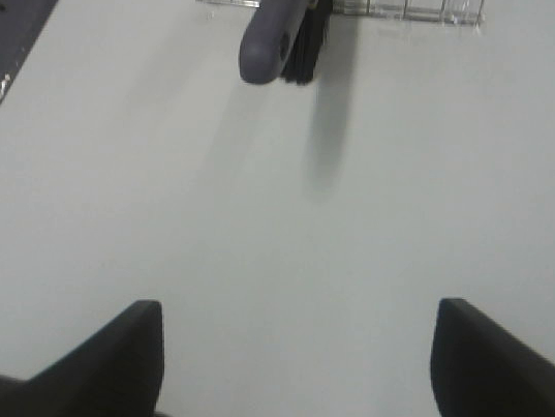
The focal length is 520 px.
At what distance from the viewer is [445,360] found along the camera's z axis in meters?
0.111

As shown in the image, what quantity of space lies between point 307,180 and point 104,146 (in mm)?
181

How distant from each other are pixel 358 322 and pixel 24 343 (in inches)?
9.17

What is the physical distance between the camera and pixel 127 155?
454mm

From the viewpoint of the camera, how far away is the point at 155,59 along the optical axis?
20.29 inches

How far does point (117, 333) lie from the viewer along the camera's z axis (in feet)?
0.325

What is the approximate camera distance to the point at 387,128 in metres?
0.451

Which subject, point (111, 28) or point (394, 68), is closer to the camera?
point (394, 68)

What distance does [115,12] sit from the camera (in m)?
0.556

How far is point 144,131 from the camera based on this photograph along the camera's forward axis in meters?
0.467

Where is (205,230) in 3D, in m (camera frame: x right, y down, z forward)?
(-0.057, 0.017, 0.409)

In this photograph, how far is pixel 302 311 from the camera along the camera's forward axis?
369 millimetres

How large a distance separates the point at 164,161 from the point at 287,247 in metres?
0.136

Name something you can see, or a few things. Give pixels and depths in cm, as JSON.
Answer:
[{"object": "brush", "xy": [276, 24], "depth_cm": 31.8}]

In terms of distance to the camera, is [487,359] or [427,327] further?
[427,327]

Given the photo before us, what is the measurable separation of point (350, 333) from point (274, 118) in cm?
20.7

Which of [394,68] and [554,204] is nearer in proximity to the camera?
[554,204]

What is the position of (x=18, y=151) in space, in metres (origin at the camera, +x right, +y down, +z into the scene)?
(-0.225, -0.050, 0.463)
